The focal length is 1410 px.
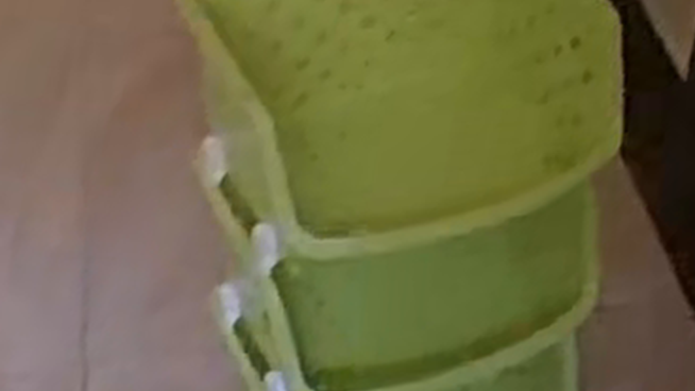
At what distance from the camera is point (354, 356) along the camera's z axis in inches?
61.70

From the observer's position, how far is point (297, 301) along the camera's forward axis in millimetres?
1459

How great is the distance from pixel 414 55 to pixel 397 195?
154 millimetres

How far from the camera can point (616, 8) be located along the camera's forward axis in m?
1.41

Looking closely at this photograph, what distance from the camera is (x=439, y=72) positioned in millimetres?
1523

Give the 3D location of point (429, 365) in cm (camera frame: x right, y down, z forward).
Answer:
(9.3, 19.2, 160.7)

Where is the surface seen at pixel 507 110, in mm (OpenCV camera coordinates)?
(170, -91, 1514)

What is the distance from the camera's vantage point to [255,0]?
1.45 metres

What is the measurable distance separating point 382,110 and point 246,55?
165 mm

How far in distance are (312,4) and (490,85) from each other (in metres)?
0.21

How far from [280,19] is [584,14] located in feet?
1.02

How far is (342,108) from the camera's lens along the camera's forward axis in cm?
152.9

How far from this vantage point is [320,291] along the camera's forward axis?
146.6cm

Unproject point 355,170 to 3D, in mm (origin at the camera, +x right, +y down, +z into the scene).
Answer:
(9, -27, 1537)

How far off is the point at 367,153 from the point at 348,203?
5.7cm

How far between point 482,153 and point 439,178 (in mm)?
59

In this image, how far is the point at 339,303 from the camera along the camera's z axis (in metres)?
1.49

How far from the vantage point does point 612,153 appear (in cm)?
136.4
